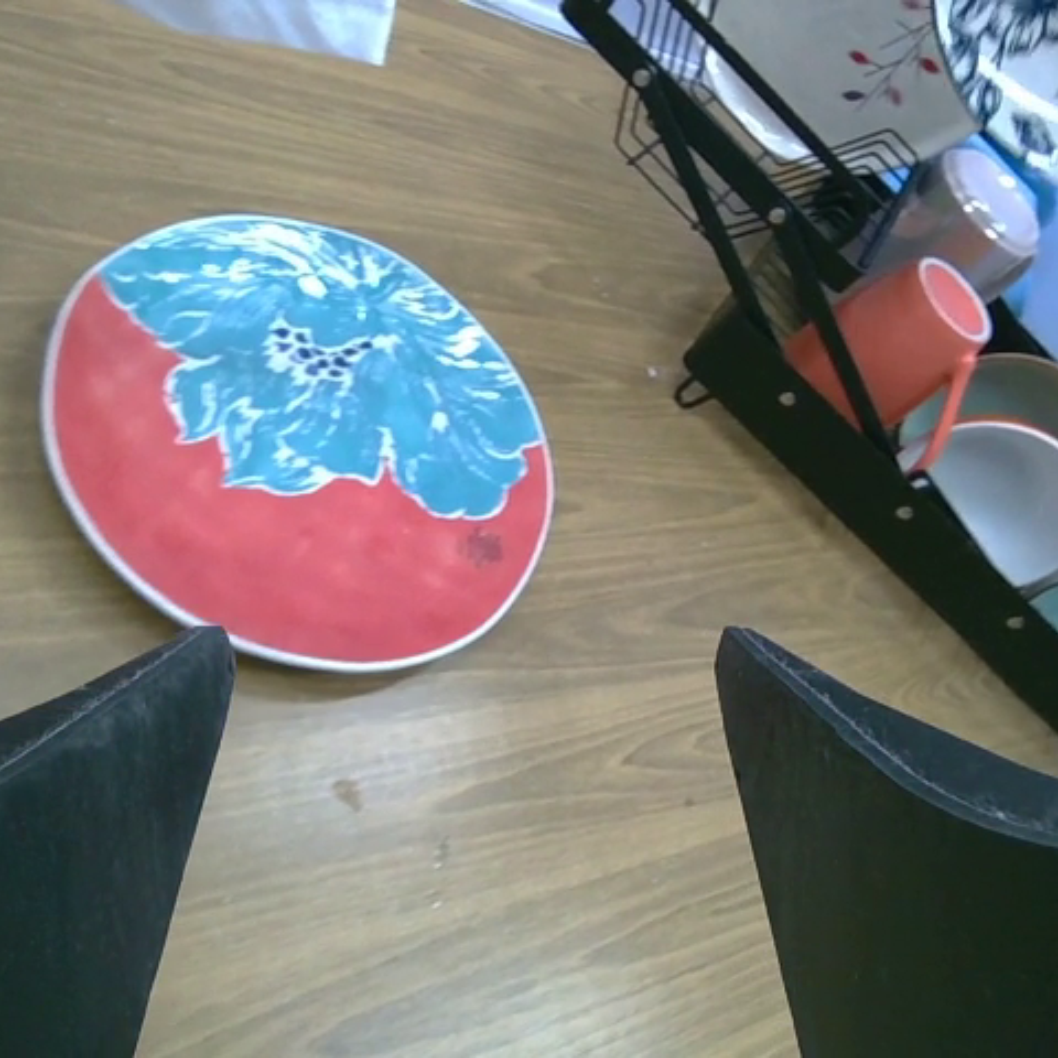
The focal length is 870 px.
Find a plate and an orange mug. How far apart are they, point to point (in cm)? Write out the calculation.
Plate: pixel (294, 441), depth ≈ 36.7 cm
Orange mug: pixel (915, 329), depth ≈ 46.6 cm
Gap across the image ≈ 32.0 cm
Depth gap = 46.6 - 36.7 = 9.9 cm
Distance = √(gap across the image² + depth gap²) = √(32.0² + 9.9²) = 33.5 cm
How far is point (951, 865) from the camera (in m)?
0.072
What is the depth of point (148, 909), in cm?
11.6
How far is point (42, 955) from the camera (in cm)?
9.1
